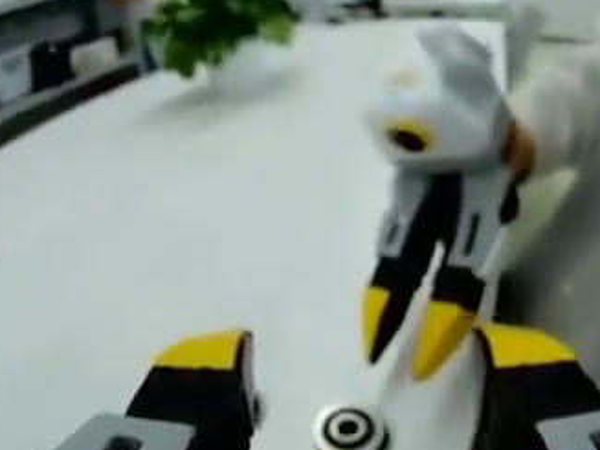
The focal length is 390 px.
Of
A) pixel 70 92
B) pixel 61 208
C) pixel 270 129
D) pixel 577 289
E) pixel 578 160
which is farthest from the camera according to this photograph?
pixel 70 92

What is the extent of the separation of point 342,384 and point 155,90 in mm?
1030

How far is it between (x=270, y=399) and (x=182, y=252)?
203 millimetres

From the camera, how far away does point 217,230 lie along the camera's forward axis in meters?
0.431

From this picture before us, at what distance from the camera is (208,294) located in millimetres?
349

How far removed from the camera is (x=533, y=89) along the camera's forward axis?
24.1 centimetres

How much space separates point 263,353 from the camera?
0.944 ft

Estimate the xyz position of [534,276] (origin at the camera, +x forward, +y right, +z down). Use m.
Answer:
(0.265, 0.179, 0.048)

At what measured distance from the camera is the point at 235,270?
1.215 ft

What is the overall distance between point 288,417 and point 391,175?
329 millimetres

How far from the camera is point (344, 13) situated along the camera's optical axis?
5.979 feet

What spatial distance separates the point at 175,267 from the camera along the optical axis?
0.385 meters

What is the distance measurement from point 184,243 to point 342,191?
19.3 centimetres

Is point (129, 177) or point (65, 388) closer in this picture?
point (65, 388)

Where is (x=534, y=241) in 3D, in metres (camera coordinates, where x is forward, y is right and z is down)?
(0.277, 0.188, 0.020)

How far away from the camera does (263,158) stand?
56.9cm

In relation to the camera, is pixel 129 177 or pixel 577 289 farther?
pixel 129 177

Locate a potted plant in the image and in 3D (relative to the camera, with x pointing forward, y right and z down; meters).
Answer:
(211, 21), at (0.724, -0.197, -0.414)
